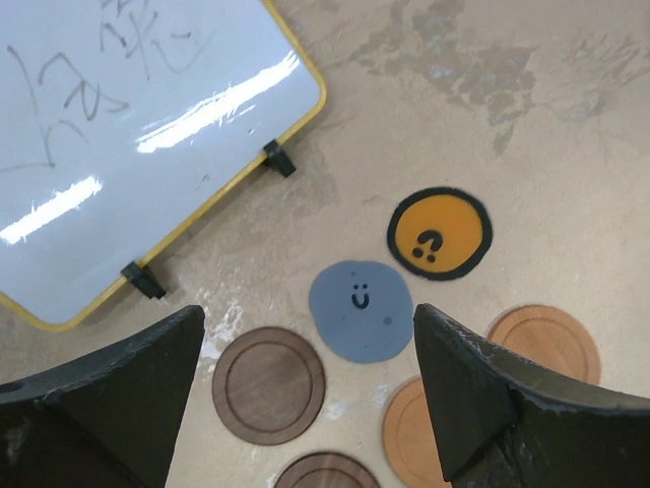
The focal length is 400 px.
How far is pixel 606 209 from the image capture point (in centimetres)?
34.3

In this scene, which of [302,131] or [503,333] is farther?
[302,131]

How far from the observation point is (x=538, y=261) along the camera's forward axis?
1.098ft

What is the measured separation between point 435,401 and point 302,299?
219 mm

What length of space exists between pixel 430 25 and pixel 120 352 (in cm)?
40.9

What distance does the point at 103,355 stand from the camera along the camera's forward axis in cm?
9.3

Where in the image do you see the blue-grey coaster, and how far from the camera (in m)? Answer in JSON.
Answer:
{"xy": [360, 310], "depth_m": 0.327}

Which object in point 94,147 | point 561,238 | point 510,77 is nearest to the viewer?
point 94,147

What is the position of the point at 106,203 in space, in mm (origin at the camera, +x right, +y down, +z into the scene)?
(-168, -33, 295)

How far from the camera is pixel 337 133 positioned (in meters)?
0.36

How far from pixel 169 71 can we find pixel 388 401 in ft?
1.00

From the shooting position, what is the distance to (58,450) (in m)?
0.07

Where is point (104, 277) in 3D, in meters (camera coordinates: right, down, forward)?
(-0.175, 0.023, 0.303)

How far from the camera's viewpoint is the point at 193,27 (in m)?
0.29

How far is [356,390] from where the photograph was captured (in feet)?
1.03

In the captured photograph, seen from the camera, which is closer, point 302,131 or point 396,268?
point 396,268

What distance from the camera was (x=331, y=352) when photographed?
0.32 metres

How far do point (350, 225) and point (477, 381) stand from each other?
0.26 meters
